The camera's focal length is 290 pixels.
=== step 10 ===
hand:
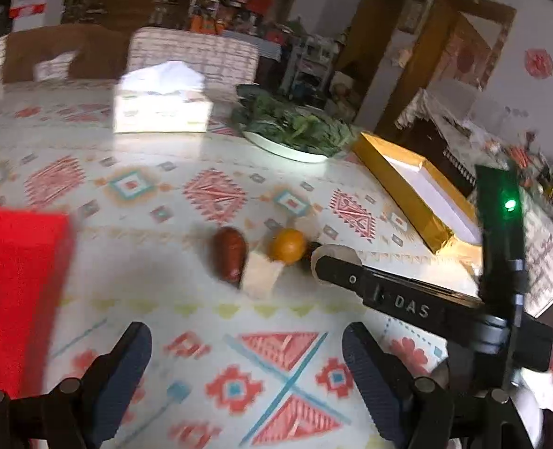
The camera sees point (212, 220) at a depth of 0.272 meters.
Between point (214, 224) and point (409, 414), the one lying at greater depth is point (214, 224).
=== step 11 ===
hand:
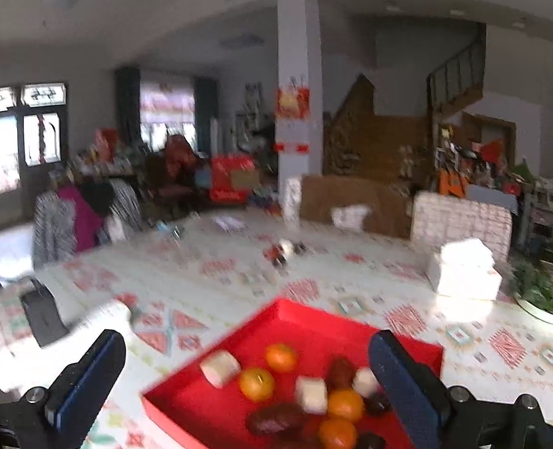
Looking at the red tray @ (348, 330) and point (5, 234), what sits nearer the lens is the red tray @ (348, 330).
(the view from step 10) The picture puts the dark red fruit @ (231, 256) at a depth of 0.212 meters.
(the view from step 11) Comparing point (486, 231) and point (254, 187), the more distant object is point (254, 187).
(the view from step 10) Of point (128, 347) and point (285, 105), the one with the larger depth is point (285, 105).
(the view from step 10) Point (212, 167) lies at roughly 0.348 meters from the camera.
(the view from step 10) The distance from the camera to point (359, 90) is 3.116 meters.
